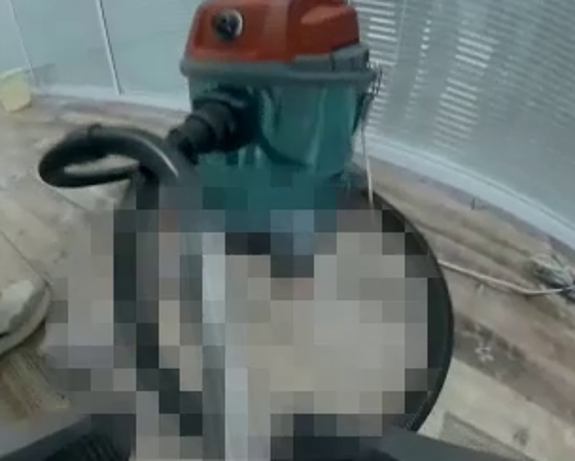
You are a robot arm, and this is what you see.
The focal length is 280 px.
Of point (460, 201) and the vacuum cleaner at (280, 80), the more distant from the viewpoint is point (460, 201).
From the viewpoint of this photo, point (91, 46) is 1142 millimetres away.
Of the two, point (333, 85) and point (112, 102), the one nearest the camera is point (333, 85).
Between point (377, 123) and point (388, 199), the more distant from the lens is point (377, 123).
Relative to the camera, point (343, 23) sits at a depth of 384 millimetres.
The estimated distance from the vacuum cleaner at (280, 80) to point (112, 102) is 1343 millimetres.
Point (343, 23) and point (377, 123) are 573 millimetres apart.
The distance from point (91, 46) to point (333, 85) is 1502 millimetres.
